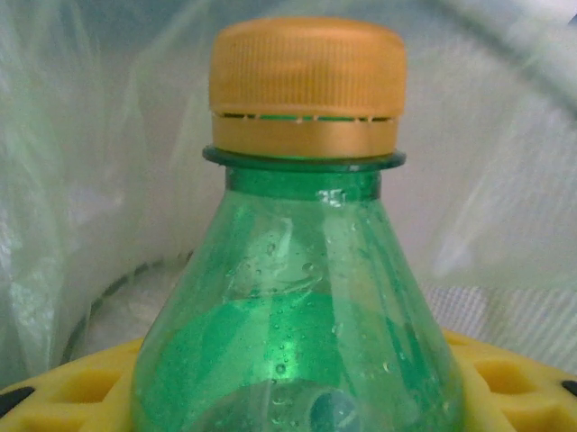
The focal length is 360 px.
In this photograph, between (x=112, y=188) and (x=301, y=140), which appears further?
(x=112, y=188)

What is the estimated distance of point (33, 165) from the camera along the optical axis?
0.146 m

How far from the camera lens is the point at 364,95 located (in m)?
0.062

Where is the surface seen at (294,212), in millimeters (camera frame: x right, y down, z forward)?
(1, 0, 65)

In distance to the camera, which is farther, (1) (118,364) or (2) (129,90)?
(2) (129,90)

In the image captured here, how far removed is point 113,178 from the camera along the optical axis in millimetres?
175

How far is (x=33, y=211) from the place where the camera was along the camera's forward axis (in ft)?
0.532

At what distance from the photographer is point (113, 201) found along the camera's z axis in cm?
18.7

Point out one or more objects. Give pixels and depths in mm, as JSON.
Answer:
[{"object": "green bottle", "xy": [297, 315], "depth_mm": 60}]

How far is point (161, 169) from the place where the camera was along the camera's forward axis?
18.5 cm

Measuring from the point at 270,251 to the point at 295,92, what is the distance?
2.8cm

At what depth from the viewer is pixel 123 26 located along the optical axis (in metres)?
0.120

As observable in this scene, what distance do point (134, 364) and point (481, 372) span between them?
0.225 feet

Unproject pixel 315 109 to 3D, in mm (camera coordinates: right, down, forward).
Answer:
(4, -18, 61)

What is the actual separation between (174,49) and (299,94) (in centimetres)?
9.3

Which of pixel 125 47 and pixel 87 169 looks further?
pixel 87 169

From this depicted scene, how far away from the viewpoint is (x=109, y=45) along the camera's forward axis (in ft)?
0.404

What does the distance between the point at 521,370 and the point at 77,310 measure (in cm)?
21.8
